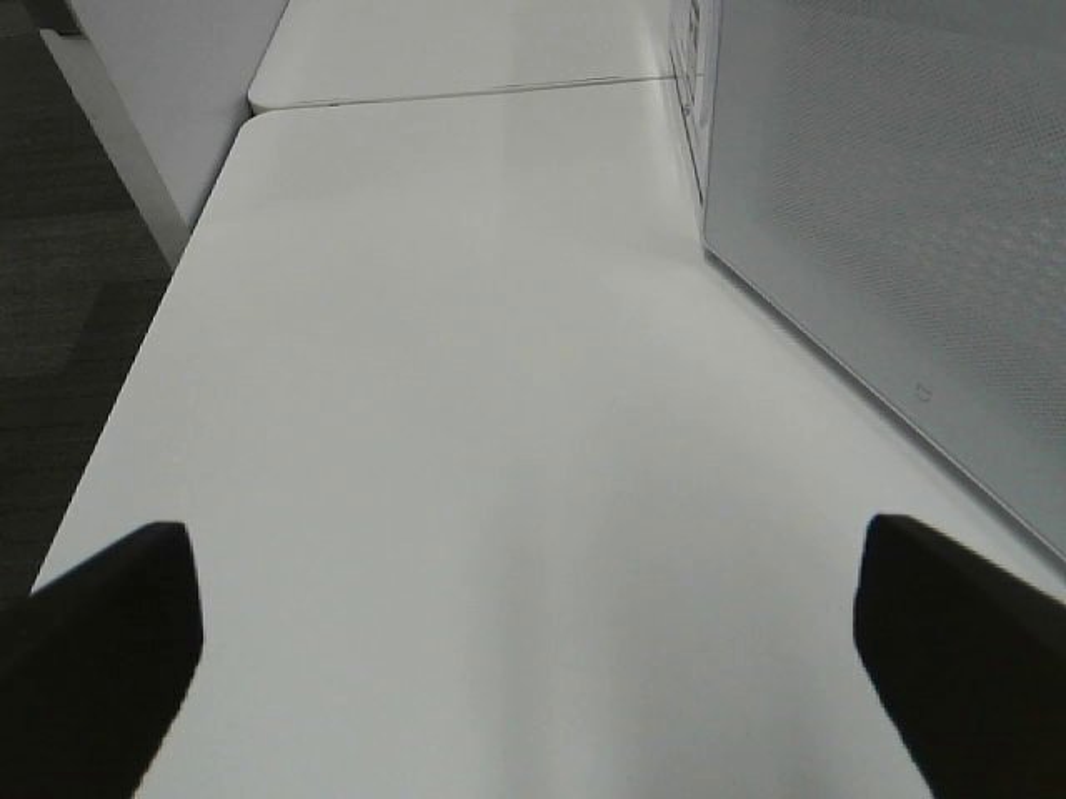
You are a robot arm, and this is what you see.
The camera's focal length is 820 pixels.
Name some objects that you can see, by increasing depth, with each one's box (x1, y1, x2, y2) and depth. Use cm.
- gray desk divider panel: [696, 0, 1066, 553]; 35.9 cm
- gray desk divider panel: [27, 0, 286, 265]; 58.4 cm

